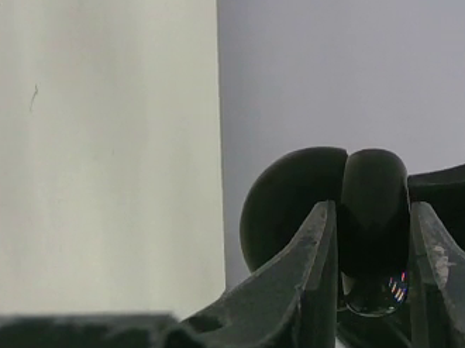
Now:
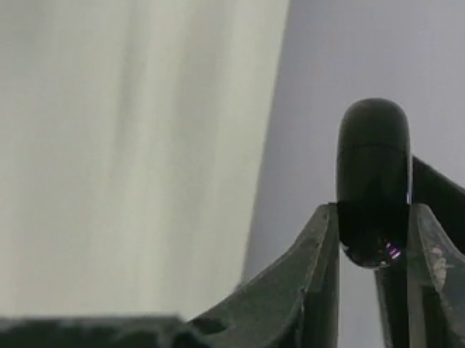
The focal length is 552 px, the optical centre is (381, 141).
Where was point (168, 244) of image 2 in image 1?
[123, 265]
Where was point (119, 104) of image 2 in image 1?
[19, 137]
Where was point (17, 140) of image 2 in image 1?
out of view
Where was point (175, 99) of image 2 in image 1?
[93, 124]
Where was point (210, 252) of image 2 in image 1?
[183, 268]
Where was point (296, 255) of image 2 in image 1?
on the gripper
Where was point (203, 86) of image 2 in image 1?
[128, 107]
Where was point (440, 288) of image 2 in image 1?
on the gripper
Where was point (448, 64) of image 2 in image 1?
[391, 43]
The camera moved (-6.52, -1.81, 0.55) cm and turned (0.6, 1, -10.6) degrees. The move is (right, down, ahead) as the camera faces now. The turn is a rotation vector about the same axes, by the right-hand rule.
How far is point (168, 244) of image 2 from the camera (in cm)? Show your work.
In image 1: (123, 265)
Lens distortion: small
With the camera's turn undone = (123, 265) rotated by (-0.6, -1, 10.6) degrees = (91, 221)
Shift in x = 91 − 168 = -77 px
Pixels from centre = 91 − 381 = -290 px
Depth = (focal length × move right − pixels from centre × move ahead) / shift = (552 × (-6.52) − (-290) × 0.55) / (-77) = (-3599.04 − (-159.5)) / (-77) = -3439.54 / (-77) = 44.7 cm
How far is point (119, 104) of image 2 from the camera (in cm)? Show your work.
In image 1: (19, 137)
Lens distortion: too large to triangulate
Depth ≈ 31.0 cm
